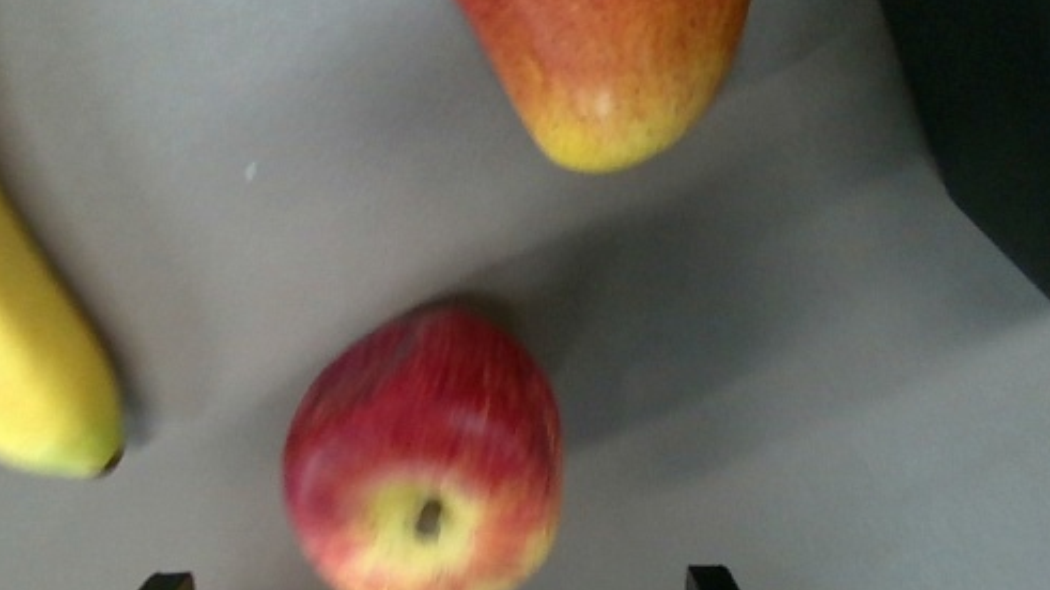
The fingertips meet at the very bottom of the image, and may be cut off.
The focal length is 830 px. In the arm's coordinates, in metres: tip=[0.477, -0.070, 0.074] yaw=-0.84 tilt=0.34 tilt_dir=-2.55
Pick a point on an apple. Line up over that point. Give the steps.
Apple: pixel (424, 464)
Spot straight below the gripper: (456, 509)
Error right in the image ≈ -0.007 m
Error up in the image ≈ 0.010 m
Image right, in the arm's axes = (cos(yaw), sin(yaw)) = (cos(-0.84), sin(-0.84)) = (0.667, -0.745)
Image up, in the arm's axes = (-sin(yaw), cos(yaw)) = (0.745, 0.667)
Move = error right × image right + error up × image up = -0.007 × (0.667, -0.745) + 0.010 × (0.745, 0.667) = (0.003, 0.012) m
Target = tip + move = (0.477, -0.070) + (0.003, 0.012) = (0.480, -0.058) m
Length of the move = √(0.003² + 0.012²) = 0.012 m
Lined up to begin with (within 0.02 m)? 0.012 < 0.02, so yes
